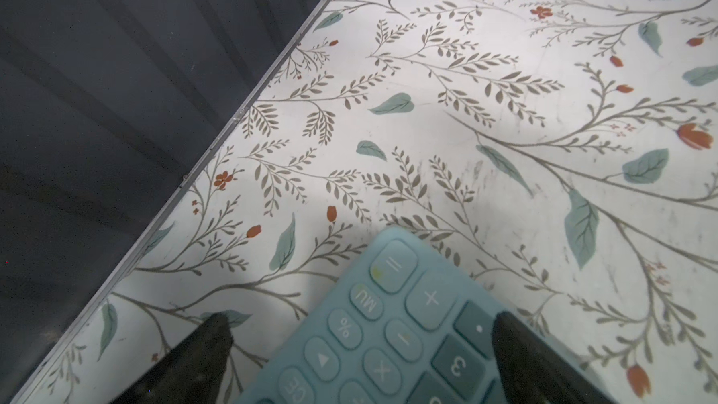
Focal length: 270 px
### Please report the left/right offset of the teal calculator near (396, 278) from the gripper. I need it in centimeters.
Right by 1.7 centimeters.

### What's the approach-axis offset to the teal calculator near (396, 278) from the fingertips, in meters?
0.031 meters.

